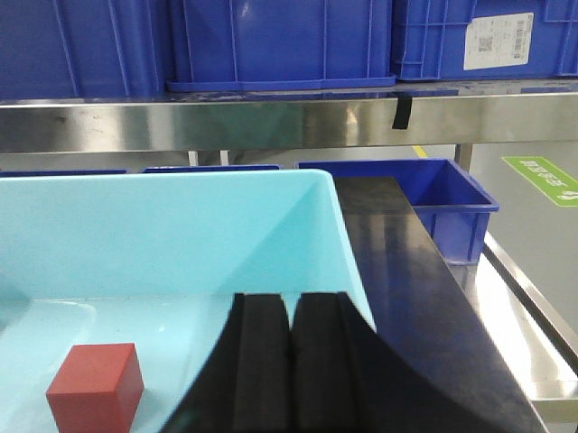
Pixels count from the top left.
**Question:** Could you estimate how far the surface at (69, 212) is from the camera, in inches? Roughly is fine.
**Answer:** 13 inches or so.

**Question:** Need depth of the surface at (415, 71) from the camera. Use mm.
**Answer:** It's about 707 millimeters away.

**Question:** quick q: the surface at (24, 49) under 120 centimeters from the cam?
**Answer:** Yes.

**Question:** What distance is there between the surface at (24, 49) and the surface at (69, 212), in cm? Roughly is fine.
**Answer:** approx 36 centimeters

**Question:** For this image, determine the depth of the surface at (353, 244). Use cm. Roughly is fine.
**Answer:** It's about 43 centimeters away.

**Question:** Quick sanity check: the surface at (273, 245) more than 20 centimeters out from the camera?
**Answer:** Yes.

